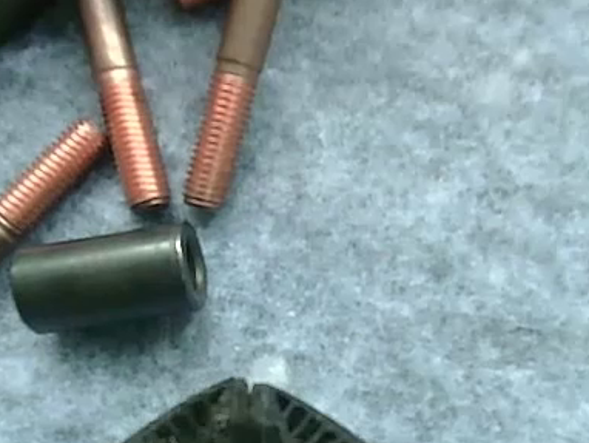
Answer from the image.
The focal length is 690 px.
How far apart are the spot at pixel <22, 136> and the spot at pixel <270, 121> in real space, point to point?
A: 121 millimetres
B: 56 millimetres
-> B
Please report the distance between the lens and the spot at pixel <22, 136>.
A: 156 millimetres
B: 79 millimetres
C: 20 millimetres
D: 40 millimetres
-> A
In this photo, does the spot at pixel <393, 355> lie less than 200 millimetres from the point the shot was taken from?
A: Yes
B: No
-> A
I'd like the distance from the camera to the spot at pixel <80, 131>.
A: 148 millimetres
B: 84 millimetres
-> A
